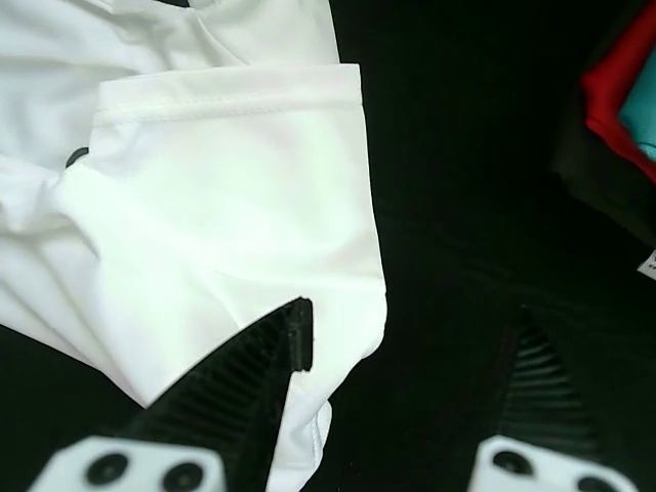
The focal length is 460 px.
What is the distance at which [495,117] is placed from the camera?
227 millimetres

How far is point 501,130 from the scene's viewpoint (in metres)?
0.23

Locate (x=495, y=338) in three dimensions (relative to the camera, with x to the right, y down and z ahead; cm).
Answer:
(9.0, 5.1, 24.2)

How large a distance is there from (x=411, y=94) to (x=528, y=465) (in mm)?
183

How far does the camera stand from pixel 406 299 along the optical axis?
23.7 cm

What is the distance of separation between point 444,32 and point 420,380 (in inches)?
6.81

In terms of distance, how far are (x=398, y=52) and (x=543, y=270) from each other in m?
0.13

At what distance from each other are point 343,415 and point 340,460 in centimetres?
2.5

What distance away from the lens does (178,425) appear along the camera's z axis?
86 mm

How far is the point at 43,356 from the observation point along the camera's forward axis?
23.3cm

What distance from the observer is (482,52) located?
223mm

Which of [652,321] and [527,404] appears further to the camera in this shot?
[652,321]

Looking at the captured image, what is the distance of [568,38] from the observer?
22.3 centimetres

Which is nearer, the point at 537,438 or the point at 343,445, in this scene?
the point at 537,438

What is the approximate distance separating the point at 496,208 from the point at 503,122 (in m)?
0.04

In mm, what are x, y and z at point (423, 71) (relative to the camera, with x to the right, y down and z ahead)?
(49, -80, 223)

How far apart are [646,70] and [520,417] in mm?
164

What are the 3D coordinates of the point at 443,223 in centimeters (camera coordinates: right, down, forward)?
(6.1, -0.8, 23.3)

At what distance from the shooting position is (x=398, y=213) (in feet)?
0.76

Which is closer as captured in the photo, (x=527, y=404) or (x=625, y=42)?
(x=527, y=404)

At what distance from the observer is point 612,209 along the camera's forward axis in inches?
8.22
